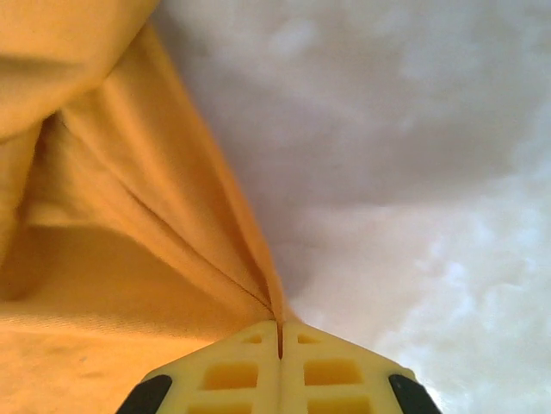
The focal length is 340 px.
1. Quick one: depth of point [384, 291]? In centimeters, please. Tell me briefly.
About 13.7 cm from the camera.
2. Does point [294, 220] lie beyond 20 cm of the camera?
no
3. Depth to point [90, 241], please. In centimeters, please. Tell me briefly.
Roughly 13.9 cm.
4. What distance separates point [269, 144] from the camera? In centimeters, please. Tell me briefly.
Depth: 13.5 cm.
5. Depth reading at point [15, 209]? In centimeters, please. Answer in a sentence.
It's about 13.3 cm away.
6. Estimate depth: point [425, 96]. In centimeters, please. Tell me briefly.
12.6 cm.
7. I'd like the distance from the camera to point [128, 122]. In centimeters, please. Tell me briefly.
Estimated at 12.7 cm.
